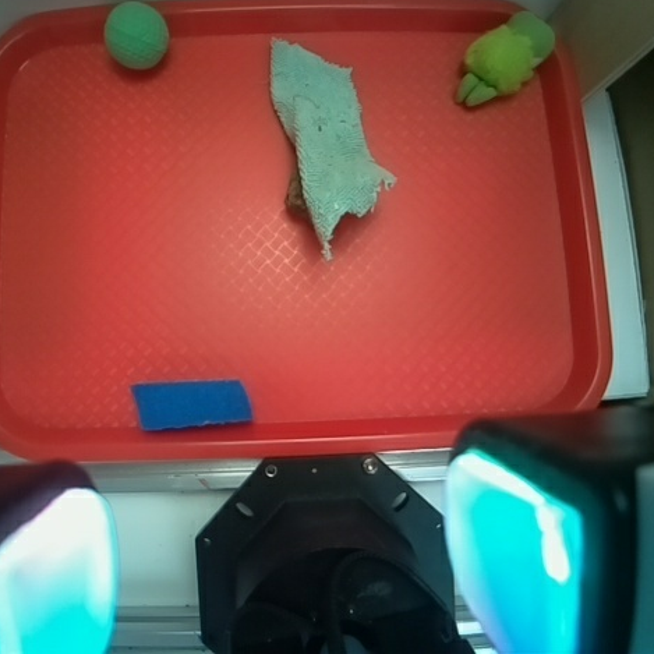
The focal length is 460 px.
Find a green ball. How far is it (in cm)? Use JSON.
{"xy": [137, 36], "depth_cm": 28.2}
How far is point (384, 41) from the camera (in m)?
0.31
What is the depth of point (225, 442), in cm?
26.9
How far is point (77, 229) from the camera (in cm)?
29.3
